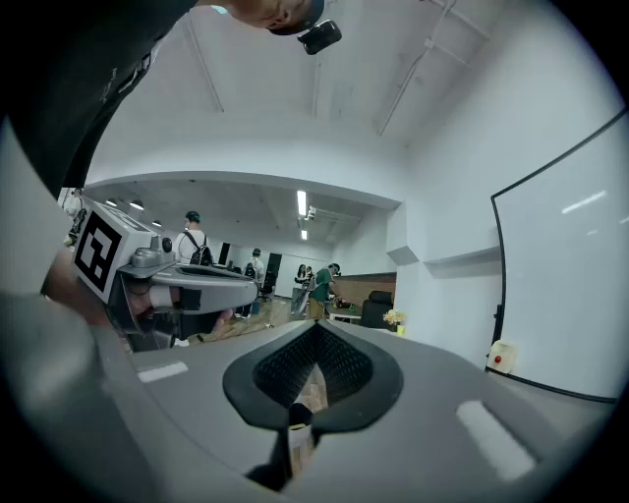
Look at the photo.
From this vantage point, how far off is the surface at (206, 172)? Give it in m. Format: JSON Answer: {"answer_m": 1.48}
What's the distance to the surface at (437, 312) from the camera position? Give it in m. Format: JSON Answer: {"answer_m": 1.07}
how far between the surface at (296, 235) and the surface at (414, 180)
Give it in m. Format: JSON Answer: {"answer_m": 4.38}
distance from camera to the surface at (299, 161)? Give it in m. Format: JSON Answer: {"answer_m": 1.51}
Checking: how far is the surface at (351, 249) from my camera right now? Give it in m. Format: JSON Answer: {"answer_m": 3.97}
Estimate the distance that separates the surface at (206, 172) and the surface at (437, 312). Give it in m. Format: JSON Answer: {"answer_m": 2.92}
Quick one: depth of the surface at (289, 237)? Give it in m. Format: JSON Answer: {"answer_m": 5.42}
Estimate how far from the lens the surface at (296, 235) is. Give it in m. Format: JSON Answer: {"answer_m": 5.45}
